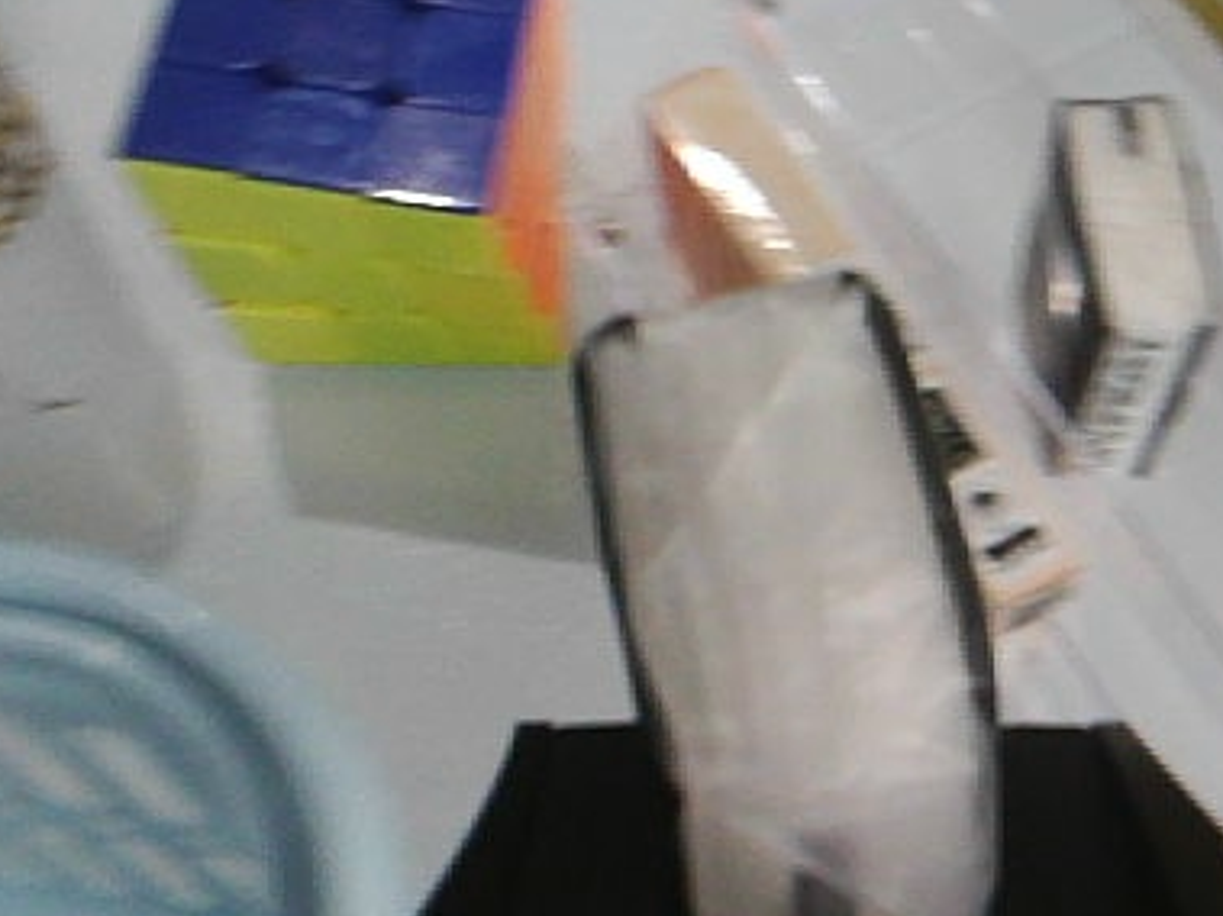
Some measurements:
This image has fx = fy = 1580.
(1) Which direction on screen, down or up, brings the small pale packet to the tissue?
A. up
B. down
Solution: B. down
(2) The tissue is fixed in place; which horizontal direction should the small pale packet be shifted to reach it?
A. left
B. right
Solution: A. left
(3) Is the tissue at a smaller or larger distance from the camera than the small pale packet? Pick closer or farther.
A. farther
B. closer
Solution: B. closer
